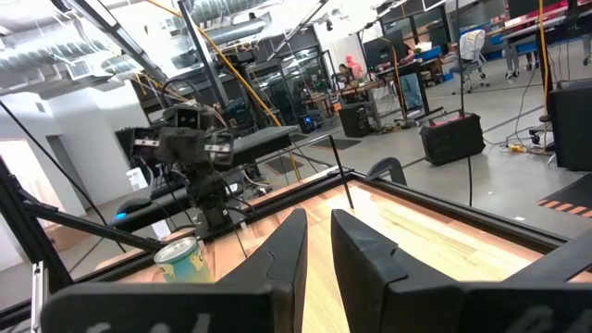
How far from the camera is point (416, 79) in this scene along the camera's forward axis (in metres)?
4.04

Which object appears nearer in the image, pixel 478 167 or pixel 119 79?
pixel 478 167

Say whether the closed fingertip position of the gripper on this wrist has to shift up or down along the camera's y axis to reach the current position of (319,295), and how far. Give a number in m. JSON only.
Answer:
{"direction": "down", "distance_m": 0.142}

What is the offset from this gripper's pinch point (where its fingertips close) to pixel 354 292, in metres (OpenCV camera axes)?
(0.005, 0.014, -0.031)

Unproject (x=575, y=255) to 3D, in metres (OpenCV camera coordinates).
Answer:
(0.302, 0.094, 0.317)

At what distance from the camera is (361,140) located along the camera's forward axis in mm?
4418

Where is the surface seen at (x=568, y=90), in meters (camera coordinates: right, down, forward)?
(1.643, -0.467, 1.772)

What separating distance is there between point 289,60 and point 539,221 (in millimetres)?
4265

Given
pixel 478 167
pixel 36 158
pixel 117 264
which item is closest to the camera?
pixel 117 264

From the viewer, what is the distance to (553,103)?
186.9 centimetres

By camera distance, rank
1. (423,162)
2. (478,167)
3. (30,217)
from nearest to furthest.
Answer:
1. (30,217)
2. (478,167)
3. (423,162)

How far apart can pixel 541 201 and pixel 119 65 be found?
204.87 inches

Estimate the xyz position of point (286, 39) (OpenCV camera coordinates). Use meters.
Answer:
(-0.125, -2.142, 4.956)

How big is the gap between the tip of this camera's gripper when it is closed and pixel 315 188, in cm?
66.9

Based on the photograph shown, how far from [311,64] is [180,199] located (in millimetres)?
4554

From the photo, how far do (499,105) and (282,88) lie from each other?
10.224 feet

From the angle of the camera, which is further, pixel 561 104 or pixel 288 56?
pixel 288 56

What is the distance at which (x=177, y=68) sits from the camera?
4.58 m

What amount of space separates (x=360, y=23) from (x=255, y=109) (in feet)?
14.48

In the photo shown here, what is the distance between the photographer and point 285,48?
507.8 centimetres

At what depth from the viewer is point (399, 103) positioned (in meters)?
4.29

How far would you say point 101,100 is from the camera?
4.68 m

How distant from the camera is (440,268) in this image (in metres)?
0.38

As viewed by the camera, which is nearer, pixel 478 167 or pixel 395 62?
pixel 478 167

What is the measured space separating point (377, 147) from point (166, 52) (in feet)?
11.15

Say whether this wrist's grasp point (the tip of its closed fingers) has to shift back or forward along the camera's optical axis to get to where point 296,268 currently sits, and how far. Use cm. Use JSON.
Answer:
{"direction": "back", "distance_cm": 4.5}

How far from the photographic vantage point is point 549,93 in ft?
6.13
